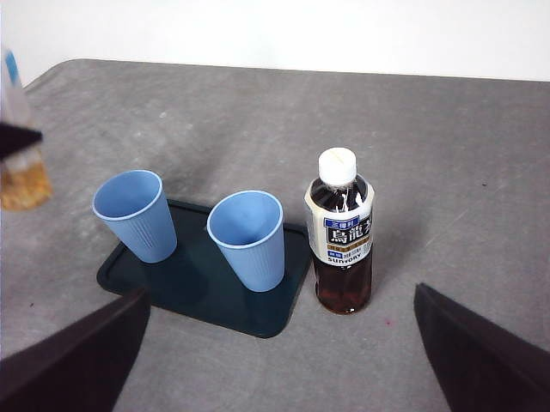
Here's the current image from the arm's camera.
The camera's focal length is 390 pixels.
- The spot at (430, 344) vs the spot at (63, 209), which is nearer the lens?
- The spot at (430, 344)
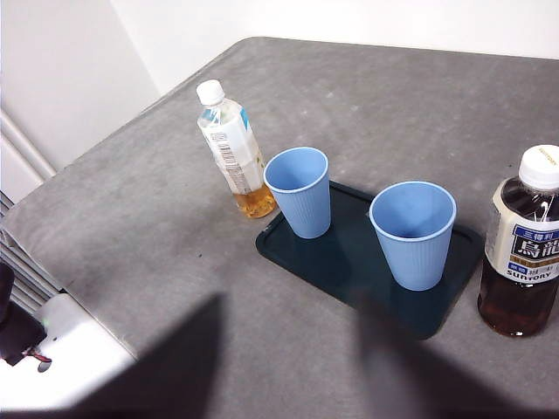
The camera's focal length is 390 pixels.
- The spot at (80, 34) vs the spot at (403, 370), which is nearer the lens?
- The spot at (403, 370)
